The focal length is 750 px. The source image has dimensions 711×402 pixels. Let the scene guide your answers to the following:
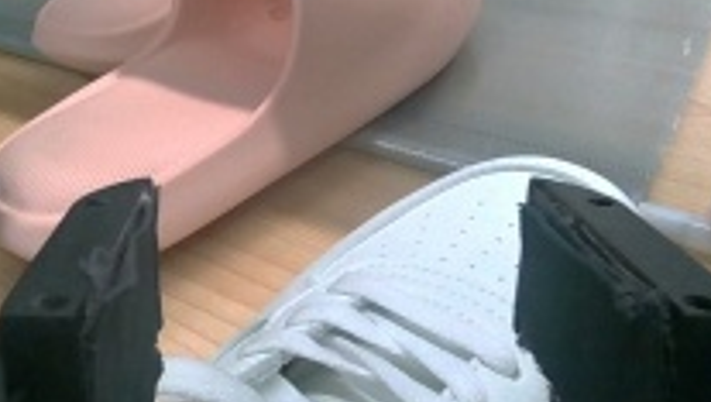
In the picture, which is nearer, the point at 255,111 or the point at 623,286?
the point at 623,286

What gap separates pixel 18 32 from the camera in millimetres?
420

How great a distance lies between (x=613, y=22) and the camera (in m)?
0.373

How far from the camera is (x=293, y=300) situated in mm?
188

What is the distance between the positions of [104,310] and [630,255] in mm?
55

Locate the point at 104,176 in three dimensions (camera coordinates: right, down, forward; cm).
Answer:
(-9.6, -0.9, 27.8)

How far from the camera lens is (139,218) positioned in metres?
0.092

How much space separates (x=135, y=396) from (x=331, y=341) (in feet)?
0.252

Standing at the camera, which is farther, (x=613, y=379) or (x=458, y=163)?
(x=458, y=163)

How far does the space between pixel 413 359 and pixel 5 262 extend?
20.5cm

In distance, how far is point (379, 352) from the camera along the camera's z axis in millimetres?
158

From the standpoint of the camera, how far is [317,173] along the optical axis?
0.314 m

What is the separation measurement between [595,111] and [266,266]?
6.09 inches

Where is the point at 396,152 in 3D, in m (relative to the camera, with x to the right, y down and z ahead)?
(0.016, -0.020, 0.312)

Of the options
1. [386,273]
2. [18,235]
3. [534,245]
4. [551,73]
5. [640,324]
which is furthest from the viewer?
[551,73]

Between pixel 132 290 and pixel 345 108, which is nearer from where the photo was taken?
pixel 132 290

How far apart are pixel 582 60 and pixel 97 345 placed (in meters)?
0.320

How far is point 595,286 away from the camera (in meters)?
0.084

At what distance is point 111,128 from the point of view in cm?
29.3

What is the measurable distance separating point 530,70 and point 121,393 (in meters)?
0.302

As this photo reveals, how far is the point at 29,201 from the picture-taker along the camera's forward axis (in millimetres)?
268

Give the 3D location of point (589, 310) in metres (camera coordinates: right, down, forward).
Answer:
(0.025, 0.012, 0.085)

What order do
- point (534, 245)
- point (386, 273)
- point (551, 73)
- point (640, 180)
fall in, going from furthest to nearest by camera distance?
point (551, 73) → point (640, 180) → point (386, 273) → point (534, 245)
